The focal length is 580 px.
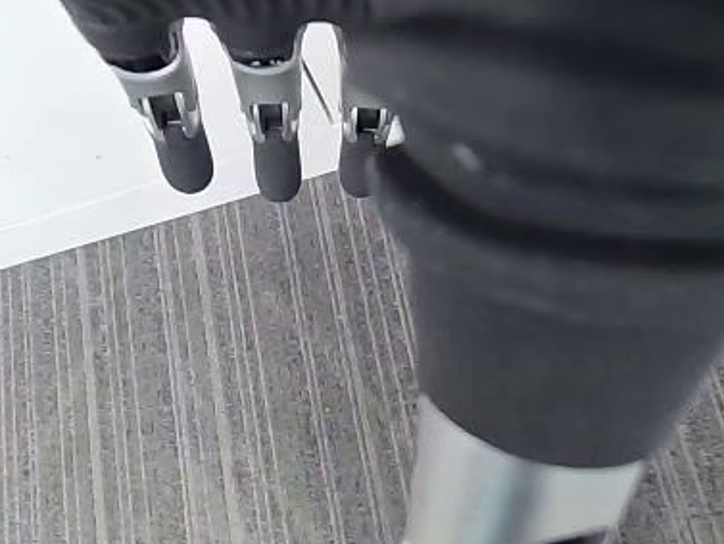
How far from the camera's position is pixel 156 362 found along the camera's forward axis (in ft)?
2.25

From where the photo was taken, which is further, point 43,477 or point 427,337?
point 43,477

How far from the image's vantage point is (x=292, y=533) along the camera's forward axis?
0.62 metres

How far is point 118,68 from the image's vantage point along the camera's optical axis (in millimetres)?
125

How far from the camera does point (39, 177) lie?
24.56 inches

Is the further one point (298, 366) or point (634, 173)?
point (298, 366)

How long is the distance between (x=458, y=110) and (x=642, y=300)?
2.8 cm

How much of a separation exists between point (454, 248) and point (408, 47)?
23 millimetres

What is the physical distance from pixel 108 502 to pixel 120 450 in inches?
2.21

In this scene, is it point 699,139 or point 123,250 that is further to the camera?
point 123,250

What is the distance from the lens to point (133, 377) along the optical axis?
2.263ft

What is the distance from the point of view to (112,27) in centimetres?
9.8

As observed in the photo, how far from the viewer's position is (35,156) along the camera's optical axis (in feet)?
1.93

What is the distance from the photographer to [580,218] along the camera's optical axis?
2.44 inches

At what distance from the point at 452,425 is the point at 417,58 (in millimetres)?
48

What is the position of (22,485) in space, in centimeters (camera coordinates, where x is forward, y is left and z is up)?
(69.8, 39.4, -24.7)

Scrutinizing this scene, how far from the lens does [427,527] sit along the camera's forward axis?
0.09 m

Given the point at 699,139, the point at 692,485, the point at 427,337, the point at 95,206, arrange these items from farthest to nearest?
the point at 95,206 > the point at 692,485 > the point at 427,337 > the point at 699,139

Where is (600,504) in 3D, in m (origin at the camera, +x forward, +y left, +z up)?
(0.084, -0.034, -0.033)

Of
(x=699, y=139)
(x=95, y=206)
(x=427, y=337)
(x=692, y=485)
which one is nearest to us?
(x=699, y=139)

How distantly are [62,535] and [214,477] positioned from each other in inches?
7.58

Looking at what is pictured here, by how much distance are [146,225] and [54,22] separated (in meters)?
0.33

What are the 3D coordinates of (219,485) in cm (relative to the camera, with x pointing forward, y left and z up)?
(64.4, 15.2, -23.0)
